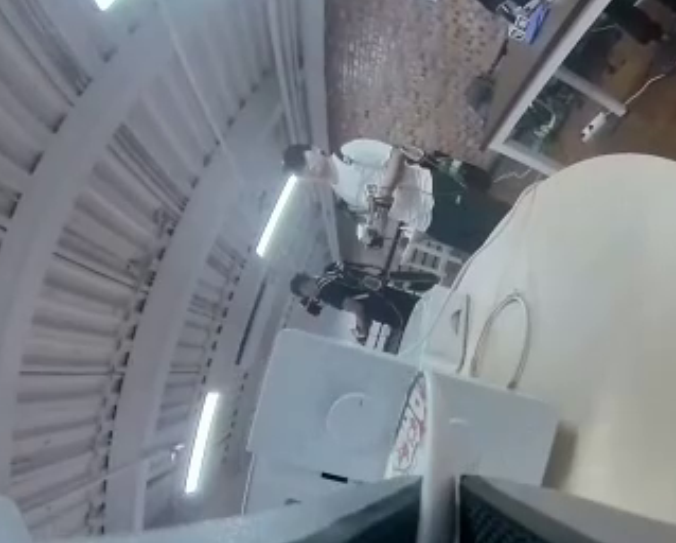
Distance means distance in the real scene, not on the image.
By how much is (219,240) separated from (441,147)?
8.944 feet

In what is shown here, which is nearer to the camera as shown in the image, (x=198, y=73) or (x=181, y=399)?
(x=198, y=73)

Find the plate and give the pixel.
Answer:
(424, 491)

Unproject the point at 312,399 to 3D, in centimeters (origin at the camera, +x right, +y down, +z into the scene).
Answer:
(-2.0, 8.4, 21.0)

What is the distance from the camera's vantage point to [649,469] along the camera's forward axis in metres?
0.108

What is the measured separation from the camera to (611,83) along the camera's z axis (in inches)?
52.49

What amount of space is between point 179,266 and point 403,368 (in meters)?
2.986

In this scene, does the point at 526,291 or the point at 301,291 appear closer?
the point at 526,291

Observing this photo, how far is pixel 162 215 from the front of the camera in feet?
8.921

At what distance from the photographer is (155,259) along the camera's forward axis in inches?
110.08

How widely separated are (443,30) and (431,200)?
6.093 ft

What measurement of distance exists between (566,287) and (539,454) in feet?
0.595

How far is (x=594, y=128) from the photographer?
1.401 metres

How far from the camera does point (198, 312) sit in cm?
372.5

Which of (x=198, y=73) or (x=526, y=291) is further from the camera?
(x=198, y=73)

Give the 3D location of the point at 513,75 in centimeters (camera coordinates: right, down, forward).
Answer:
(54.1, -70.0, 92.2)

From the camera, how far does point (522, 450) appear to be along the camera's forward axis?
19.8cm

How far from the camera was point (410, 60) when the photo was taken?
9.054 ft
